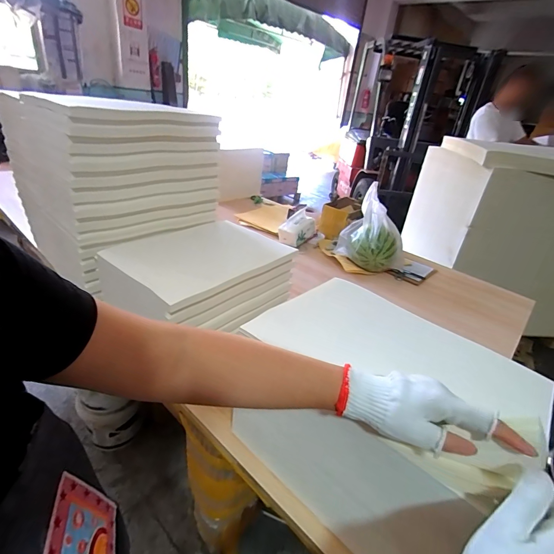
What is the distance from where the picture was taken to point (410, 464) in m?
0.352

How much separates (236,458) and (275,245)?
480mm

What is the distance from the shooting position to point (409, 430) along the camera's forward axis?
325 millimetres

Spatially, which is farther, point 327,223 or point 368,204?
point 327,223

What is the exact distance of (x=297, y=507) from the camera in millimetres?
509

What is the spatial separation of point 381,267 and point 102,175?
93.0 cm

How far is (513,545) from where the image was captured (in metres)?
0.253

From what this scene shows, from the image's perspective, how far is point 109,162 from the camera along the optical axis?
70.6 centimetres

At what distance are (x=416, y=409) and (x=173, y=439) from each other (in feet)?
4.335

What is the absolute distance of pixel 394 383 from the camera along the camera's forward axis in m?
0.349

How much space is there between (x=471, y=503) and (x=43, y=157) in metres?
0.928

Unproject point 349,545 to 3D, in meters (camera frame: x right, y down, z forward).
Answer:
(0.102, 0.377, 0.465)

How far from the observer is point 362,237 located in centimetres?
122.0

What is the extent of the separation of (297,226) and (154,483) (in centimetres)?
115.8

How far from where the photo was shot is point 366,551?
17.64 inches

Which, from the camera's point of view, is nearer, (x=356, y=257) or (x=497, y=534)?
(x=497, y=534)

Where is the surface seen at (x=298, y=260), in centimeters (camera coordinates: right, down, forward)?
(8.6, -6.4, 130.2)

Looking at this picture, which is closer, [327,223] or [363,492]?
[363,492]

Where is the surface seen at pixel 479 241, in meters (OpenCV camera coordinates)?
(1.261, -0.224, 2.058)

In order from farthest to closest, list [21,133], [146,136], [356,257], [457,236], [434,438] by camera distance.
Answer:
1. [457,236]
2. [356,257]
3. [21,133]
4. [146,136]
5. [434,438]

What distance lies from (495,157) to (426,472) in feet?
6.338

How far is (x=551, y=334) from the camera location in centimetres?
220.6

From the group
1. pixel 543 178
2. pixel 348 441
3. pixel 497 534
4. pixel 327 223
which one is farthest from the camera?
pixel 543 178
